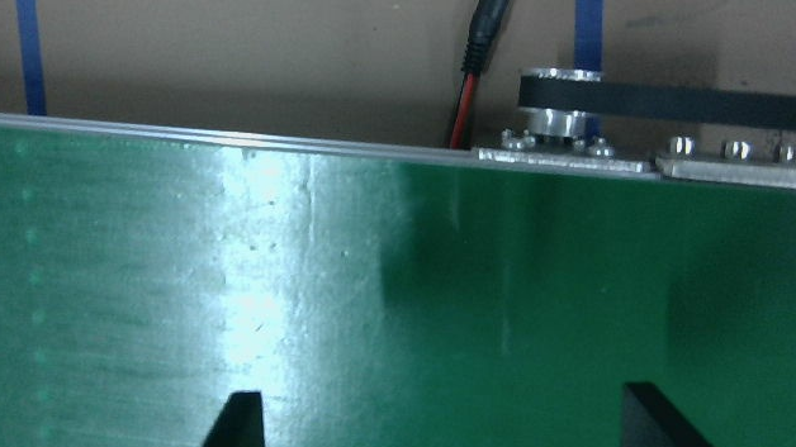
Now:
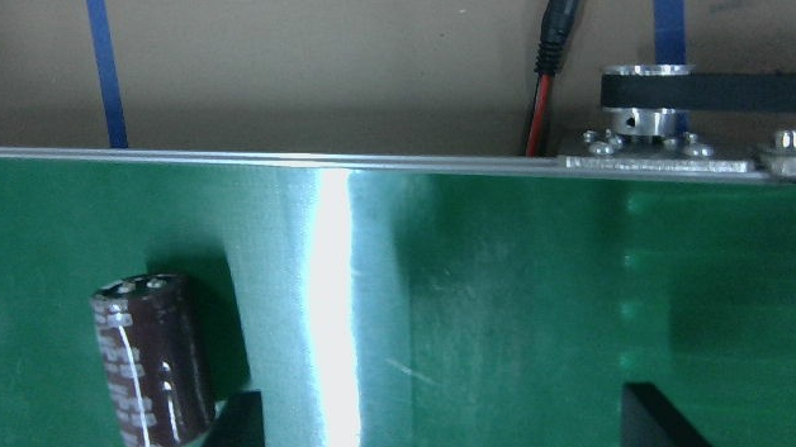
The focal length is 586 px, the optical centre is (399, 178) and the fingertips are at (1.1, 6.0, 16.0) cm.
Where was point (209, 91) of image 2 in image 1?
[137, 68]
